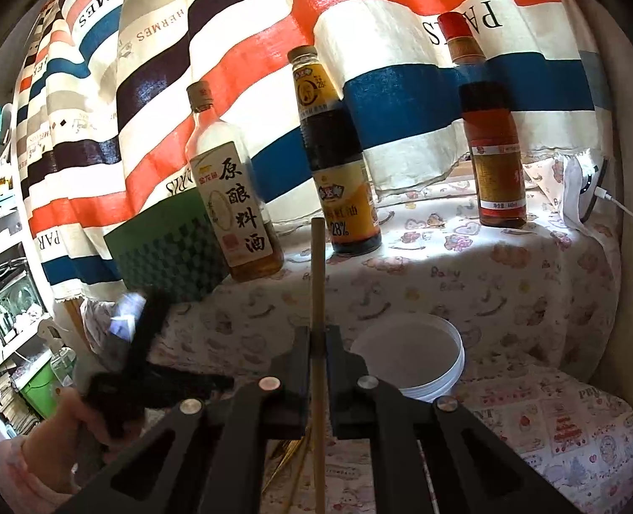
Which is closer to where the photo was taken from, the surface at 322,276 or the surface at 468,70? The surface at 322,276
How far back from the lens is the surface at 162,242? Roughly 268 millimeters
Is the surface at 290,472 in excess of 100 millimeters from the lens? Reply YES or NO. YES
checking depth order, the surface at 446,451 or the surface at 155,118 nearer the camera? The surface at 446,451
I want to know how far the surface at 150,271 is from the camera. Roughly 296 millimeters
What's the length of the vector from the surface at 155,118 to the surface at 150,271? Roughly 233 millimeters
